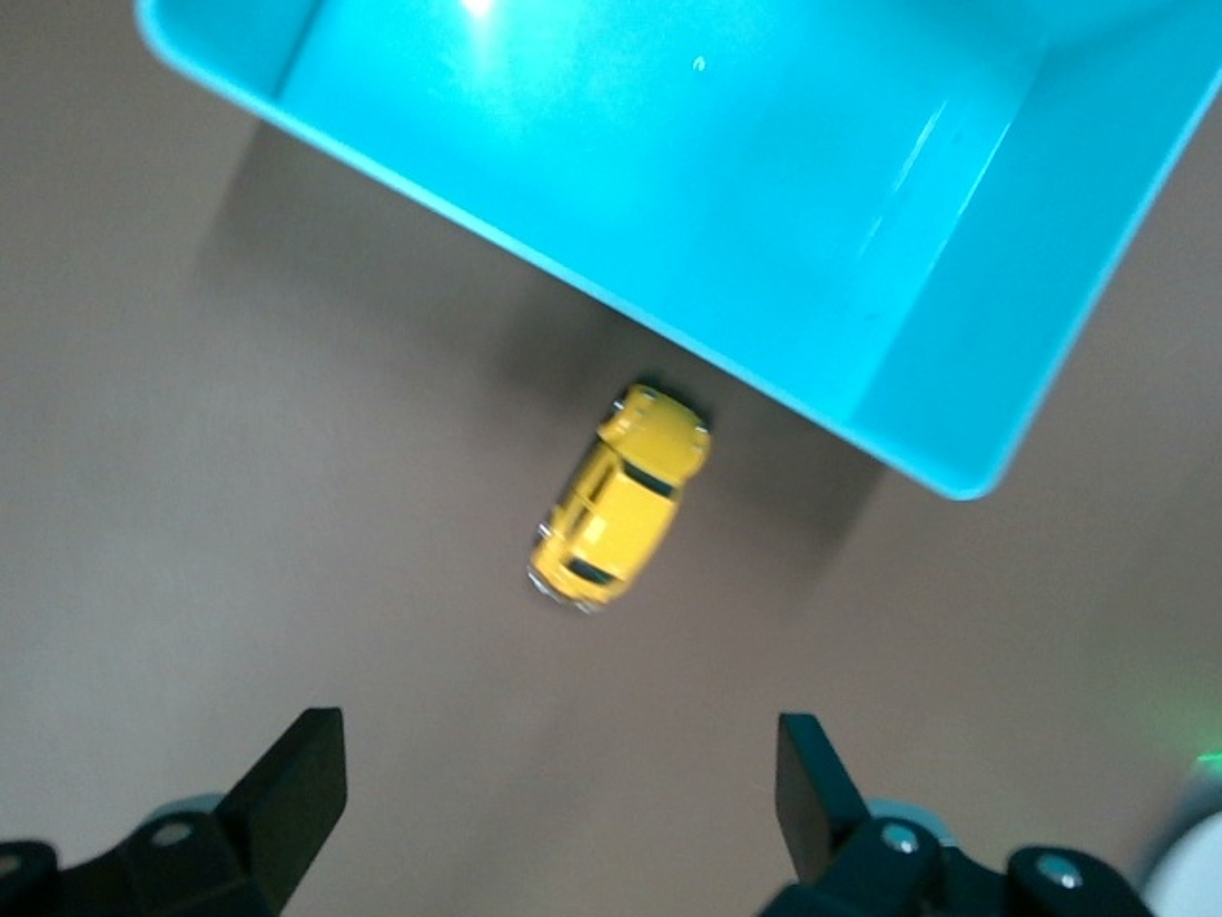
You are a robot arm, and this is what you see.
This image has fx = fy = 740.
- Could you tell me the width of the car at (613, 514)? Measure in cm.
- Roughly 5.2 cm
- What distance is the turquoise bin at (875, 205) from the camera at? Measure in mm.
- Roughly 362 mm
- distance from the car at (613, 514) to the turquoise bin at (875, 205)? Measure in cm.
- Roughly 19.9 cm
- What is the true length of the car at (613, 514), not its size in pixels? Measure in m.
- Roughly 0.114 m
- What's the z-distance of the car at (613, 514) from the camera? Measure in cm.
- Roughly 33.7 cm
